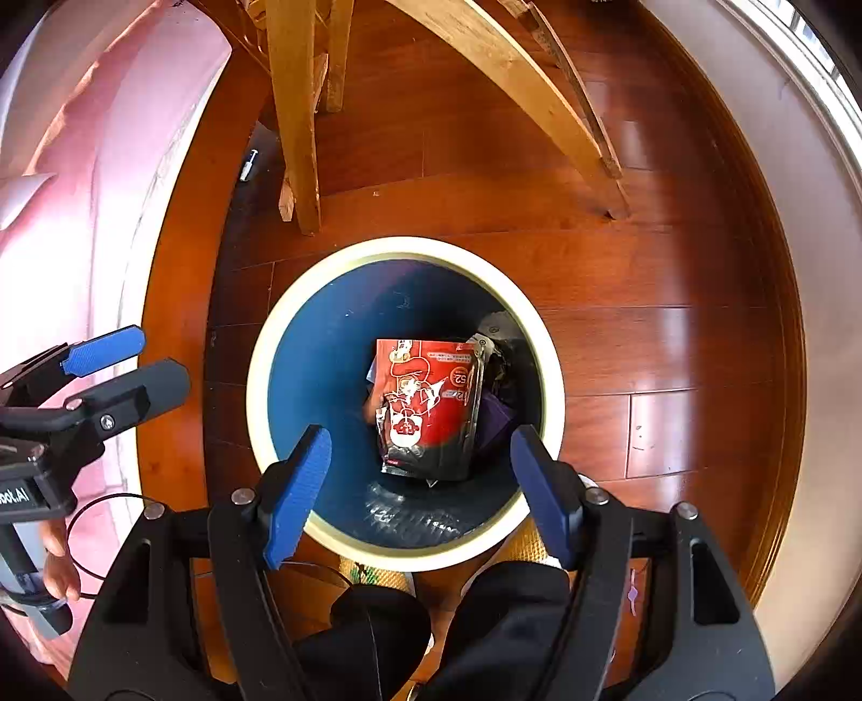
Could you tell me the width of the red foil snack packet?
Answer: 12.6 centimeters
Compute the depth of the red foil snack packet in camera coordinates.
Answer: 36.7 centimeters
